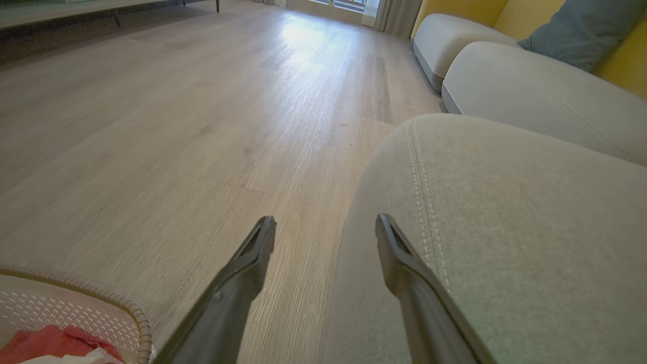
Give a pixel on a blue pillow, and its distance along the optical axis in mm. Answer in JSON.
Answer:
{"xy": [581, 31], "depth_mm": 1022}

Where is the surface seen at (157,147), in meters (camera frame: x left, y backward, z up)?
(0.463, -0.694, 0.096)

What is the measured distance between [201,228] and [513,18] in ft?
8.010

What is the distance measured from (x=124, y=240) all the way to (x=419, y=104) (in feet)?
4.336

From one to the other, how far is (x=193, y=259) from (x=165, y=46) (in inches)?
52.87

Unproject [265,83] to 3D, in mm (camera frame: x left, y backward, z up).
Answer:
(266, -1154, 454)

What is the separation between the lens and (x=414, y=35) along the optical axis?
7.468 ft

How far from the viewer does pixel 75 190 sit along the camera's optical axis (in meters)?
0.540

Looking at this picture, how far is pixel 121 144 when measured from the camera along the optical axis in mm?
677

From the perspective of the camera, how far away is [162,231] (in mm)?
504

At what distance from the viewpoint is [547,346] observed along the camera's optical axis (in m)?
0.104

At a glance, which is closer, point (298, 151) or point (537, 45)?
point (298, 151)

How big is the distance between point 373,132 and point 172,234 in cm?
75.6

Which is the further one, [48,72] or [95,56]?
[95,56]

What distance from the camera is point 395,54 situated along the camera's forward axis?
206.9 centimetres

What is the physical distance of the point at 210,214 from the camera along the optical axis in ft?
1.823

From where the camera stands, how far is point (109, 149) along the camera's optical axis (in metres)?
0.656

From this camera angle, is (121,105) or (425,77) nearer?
(121,105)
